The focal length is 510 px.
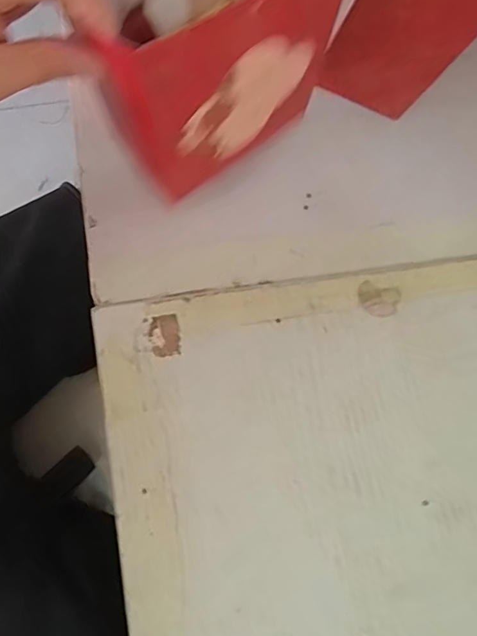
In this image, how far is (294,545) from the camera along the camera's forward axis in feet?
1.079

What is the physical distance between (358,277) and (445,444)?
111mm

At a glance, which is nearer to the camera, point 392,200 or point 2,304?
point 392,200

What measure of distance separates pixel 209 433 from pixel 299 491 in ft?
0.204

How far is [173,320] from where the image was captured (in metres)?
0.326

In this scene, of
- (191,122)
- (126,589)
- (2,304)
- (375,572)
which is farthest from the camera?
(2,304)

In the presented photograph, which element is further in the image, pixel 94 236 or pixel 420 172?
pixel 420 172

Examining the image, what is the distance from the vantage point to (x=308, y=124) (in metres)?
0.352

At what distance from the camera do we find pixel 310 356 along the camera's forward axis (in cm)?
34.2

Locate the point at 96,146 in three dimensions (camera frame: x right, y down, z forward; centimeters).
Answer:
(-9.8, -12.0, 32.2)

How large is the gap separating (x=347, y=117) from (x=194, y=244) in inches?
5.48

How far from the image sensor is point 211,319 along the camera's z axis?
331 mm

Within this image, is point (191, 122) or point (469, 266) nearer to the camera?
point (191, 122)

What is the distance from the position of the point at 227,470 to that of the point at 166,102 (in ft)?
0.720

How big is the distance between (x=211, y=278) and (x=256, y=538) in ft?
0.514

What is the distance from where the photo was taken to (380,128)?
365mm

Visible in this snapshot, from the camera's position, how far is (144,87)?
190 millimetres

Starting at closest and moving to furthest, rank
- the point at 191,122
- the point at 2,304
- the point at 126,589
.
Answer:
the point at 191,122 → the point at 126,589 → the point at 2,304

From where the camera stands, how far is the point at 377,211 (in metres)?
0.362

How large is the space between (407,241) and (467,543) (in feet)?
0.597

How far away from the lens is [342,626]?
33.0 cm

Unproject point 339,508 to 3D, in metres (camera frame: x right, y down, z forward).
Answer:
(0.053, 0.109, 0.337)

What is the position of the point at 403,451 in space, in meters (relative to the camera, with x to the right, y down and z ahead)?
(0.093, 0.076, 0.348)
